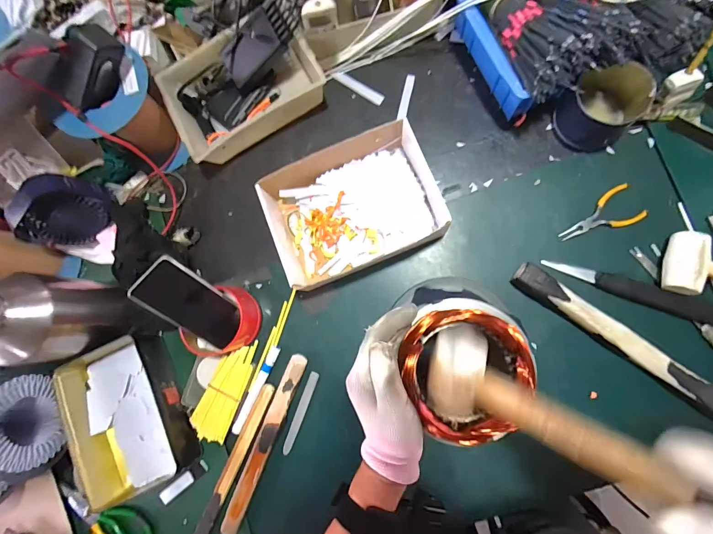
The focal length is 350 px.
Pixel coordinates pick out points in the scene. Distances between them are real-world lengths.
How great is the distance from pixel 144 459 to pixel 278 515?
225mm

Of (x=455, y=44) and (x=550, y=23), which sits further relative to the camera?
(x=455, y=44)

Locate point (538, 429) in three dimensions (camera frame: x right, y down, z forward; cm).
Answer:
(13.9, 12.4, 26.5)

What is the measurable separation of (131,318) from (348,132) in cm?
47.4

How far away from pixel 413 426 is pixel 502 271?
31.8 centimetres

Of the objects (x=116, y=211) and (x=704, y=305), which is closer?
(x=704, y=305)

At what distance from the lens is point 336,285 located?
0.562 metres

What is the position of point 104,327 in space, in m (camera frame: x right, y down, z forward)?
(-0.388, 0.093, 0.536)

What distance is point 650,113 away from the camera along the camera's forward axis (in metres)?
0.512

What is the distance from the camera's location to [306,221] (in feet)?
1.831

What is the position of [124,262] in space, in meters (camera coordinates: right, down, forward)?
(-0.371, -0.007, 0.556)

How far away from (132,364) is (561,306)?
25.99 inches

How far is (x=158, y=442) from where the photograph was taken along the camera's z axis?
21.53 inches

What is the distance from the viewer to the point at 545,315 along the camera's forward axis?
0.504 m

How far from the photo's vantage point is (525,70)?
0.469 meters

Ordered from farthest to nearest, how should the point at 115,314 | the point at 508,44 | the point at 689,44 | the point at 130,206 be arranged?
the point at 130,206
the point at 115,314
the point at 508,44
the point at 689,44

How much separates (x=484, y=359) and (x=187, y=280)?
1.384 ft

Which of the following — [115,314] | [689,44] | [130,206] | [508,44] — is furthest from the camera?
[130,206]

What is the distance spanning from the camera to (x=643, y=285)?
500 millimetres

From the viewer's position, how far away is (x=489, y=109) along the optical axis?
0.562m

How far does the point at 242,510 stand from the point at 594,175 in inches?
28.64

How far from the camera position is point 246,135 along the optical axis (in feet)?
1.885

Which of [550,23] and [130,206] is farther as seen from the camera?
[130,206]
